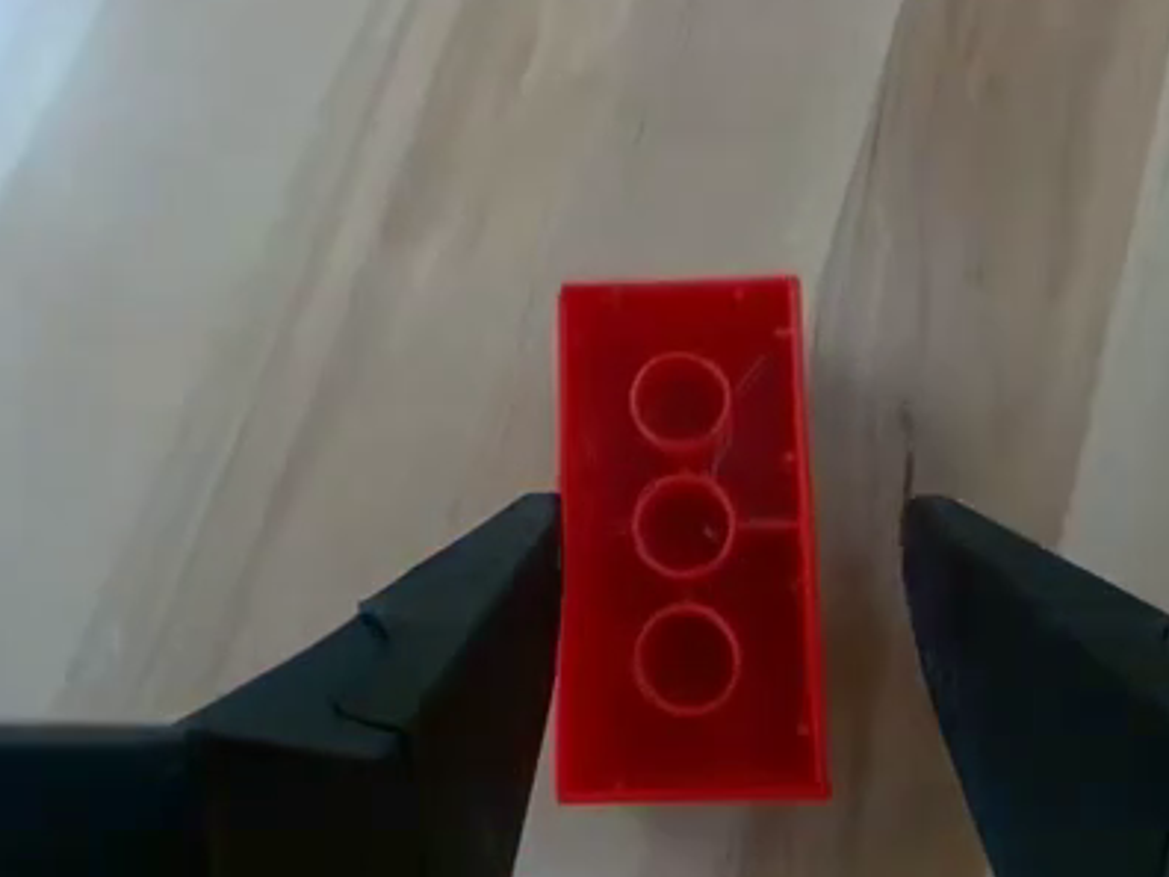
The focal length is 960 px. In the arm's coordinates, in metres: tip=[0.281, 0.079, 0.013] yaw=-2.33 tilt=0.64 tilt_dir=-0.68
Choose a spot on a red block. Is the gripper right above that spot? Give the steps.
Red block: at (692, 683)
Going straight down, the gripper lands at: (749, 554)
Offset right in the image ≈ -0.007 m
Offset up in the image ≈ -0.016 m
Image right, in the arm's axes = (cos(yaw), sin(yaw)) = (cos(-2.33), sin(-2.33)) = (-0.688, -0.725)
Image up, in the arm's axes = (-sin(yaw), cos(yaw)) = (0.725, -0.688)
Move = offset right × image right + offset up × image up = -0.007 × (-0.688, -0.725) + (-0.016) × (0.725, -0.688) = (-0.007, 0.016) m
New position = tip + move = (0.281, 0.079) + (-0.007, 0.016) = (0.274, 0.095) m
Distance to move = √((-0.007)² + 0.016²) = 0.017 m
Lined up (within 0.02 m)? 0.017 < 0.02, so yes
